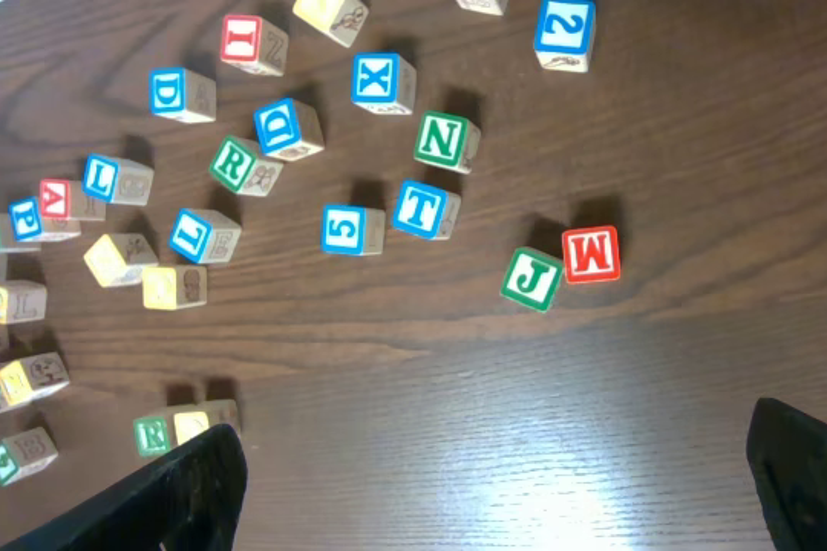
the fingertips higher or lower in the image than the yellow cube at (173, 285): lower
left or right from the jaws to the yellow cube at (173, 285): left
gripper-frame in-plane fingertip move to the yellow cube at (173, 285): left 22.3 centimetres, down 8.5 centimetres
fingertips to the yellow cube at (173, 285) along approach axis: 24.7 centimetres
